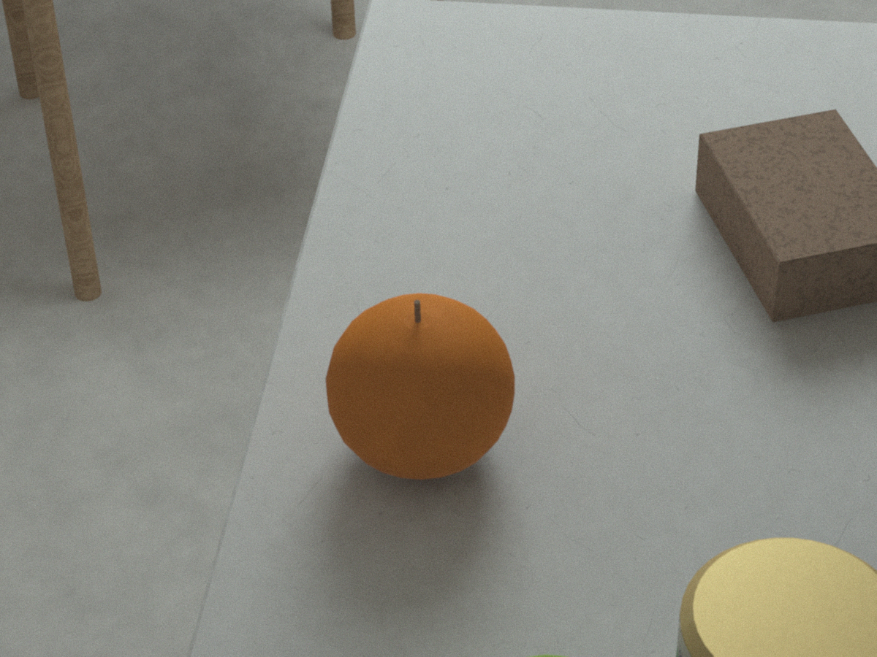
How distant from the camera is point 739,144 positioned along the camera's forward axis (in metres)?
1.00

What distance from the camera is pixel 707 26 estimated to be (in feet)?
3.74

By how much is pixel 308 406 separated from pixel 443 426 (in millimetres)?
99

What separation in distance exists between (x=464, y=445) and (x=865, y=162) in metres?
0.26

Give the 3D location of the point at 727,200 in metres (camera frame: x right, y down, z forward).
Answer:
(0.134, -0.060, 0.987)

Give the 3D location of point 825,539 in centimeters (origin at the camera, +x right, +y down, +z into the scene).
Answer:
(15.7, 8.5, 86.0)

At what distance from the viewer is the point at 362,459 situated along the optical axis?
0.87 metres

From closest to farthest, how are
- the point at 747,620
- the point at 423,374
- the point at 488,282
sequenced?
the point at 747,620 → the point at 423,374 → the point at 488,282

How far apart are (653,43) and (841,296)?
0.23 metres

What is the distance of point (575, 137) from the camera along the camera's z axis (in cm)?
106.7

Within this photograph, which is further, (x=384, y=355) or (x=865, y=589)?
(x=384, y=355)

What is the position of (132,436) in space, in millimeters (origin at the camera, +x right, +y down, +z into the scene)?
(-296, 105, 2055)

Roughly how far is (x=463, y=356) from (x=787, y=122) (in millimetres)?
252

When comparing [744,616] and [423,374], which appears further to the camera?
[423,374]

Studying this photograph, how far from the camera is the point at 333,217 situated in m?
1.02

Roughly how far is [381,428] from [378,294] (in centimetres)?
14.3

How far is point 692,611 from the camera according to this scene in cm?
69.0

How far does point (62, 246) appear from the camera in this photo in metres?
2.28

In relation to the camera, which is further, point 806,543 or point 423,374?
point 423,374

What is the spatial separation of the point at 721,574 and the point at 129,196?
1.71 meters

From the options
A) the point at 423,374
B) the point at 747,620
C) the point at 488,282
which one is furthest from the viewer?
the point at 488,282

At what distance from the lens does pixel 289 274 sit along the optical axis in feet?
7.33

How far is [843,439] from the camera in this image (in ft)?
2.96
